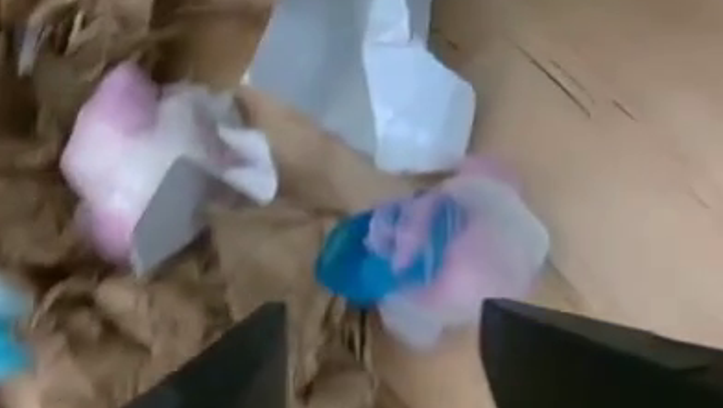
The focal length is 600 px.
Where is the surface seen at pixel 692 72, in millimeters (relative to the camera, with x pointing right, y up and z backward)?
(90, 36, -168)

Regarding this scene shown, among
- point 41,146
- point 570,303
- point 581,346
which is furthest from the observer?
point 41,146

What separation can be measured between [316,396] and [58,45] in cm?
14.2

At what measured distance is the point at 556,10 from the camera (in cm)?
18.1

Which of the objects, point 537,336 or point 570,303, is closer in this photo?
point 537,336

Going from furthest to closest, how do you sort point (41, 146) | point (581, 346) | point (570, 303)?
point (41, 146) > point (570, 303) > point (581, 346)

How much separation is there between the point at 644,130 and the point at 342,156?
0.287ft

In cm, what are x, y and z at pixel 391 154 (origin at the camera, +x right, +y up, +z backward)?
(0.9, 1.5, -18.3)

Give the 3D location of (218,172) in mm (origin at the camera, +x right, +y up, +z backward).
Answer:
(-45, 10, -187)

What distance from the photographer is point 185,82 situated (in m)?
0.212

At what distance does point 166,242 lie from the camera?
182mm

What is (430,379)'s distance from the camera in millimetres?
175

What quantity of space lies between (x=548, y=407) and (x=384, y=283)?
0.263 feet

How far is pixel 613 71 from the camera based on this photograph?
174mm

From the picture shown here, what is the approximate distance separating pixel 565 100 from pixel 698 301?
65 mm

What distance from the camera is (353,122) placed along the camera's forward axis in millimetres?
188

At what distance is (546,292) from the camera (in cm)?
17.0

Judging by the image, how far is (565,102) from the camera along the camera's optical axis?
17.6 cm

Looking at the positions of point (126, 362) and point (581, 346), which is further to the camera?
point (126, 362)

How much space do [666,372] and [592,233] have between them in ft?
0.370

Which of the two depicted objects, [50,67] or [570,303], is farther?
[50,67]

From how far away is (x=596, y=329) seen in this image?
0.257 ft
